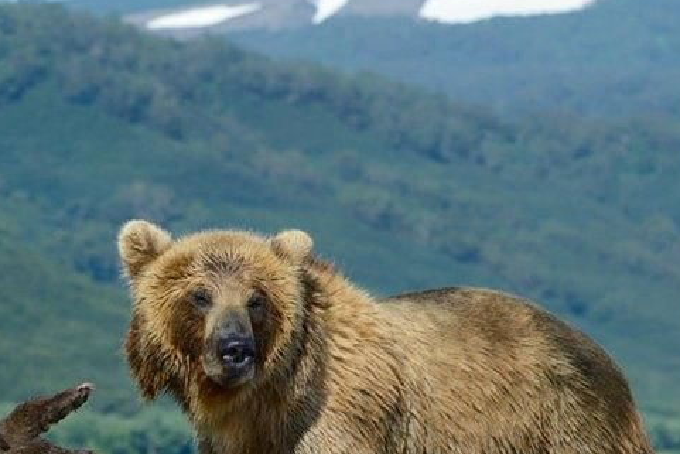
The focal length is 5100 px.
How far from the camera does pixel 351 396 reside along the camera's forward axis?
59.8ft

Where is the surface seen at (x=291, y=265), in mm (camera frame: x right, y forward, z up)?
(-172, 18337, -137)

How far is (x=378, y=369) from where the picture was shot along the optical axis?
18.4 m

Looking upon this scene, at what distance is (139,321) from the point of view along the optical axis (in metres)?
18.1

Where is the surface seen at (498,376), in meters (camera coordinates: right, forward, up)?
(0.59, 19.19, -0.56)

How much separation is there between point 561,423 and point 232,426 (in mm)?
1749

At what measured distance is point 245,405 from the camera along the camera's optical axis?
1805cm

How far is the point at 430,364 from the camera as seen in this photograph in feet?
62.0

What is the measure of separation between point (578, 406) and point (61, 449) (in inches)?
86.8

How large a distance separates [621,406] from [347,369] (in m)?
1.92

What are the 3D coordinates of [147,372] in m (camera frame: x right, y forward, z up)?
(-0.68, 18.18, -0.52)

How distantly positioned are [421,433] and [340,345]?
0.52 m

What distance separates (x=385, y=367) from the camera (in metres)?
18.5

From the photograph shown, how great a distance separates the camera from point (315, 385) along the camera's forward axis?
18190 millimetres

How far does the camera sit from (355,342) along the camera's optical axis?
60.6 ft

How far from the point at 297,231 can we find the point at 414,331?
0.70 meters

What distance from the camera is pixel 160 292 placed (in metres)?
18.1
